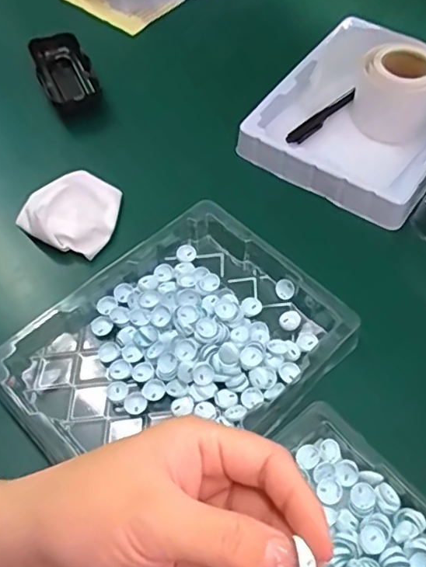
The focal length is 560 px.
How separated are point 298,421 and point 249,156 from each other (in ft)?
0.87

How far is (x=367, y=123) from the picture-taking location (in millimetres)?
534

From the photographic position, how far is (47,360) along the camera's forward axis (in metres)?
0.42

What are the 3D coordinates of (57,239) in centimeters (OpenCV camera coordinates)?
(-12.8, -3.6, 46.7)

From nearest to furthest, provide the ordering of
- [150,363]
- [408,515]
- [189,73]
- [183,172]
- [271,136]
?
[408,515]
[150,363]
[271,136]
[189,73]
[183,172]

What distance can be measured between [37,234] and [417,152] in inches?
13.76

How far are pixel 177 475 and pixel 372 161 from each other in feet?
1.30

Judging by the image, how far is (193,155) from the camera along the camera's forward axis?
81.1 cm

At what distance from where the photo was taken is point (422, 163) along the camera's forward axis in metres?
0.50

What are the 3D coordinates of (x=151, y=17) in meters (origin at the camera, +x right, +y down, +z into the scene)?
(-0.071, -0.312, 0.672)

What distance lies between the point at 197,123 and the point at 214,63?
8.8cm

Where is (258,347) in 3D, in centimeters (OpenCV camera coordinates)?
(3.3, 4.7, 40.5)

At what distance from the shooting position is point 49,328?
0.43m

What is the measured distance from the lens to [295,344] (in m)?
0.41

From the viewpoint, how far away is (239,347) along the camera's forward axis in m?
0.40

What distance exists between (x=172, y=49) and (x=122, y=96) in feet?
0.29

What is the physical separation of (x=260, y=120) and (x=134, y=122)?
0.29m

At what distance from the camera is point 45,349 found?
42.1 cm

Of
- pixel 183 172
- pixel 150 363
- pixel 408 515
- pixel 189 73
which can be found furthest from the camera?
pixel 183 172

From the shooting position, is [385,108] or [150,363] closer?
[150,363]

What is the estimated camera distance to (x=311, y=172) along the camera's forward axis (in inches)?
19.58
